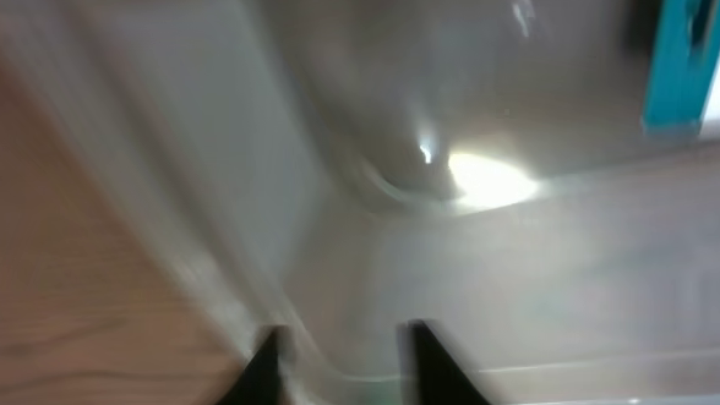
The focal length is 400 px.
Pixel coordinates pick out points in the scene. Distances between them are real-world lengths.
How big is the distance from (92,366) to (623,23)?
0.423m

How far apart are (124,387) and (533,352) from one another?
0.332 m

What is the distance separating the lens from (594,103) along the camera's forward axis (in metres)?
0.162

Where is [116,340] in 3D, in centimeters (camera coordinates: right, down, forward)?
(-18.7, 10.6, 30.6)

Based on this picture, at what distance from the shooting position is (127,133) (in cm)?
20.3

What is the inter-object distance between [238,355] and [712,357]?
11.93 inches

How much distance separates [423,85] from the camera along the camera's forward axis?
0.552 feet

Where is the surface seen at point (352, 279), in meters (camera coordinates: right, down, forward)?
(-0.005, 0.045, 0.235)

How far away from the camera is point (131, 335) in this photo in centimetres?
29.9

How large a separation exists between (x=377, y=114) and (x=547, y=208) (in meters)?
0.095

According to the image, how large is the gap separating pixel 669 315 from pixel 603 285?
0.144 feet

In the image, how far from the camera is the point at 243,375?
0.222 feet

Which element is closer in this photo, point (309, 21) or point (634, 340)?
point (309, 21)

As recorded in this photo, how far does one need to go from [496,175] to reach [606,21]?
0.074 metres

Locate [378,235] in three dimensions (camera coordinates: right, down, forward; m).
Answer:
(0.010, 0.018, 0.215)

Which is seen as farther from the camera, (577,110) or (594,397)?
(594,397)

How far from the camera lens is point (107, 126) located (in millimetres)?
203

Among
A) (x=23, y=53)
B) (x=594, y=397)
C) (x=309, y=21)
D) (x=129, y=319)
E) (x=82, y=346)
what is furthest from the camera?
(x=82, y=346)

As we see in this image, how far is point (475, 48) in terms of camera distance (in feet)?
0.517

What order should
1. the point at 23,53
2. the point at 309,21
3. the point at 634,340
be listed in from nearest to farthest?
the point at 309,21
the point at 23,53
the point at 634,340

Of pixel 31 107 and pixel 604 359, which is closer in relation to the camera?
pixel 31 107

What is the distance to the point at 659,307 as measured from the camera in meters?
0.214

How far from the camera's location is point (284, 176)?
0.668ft
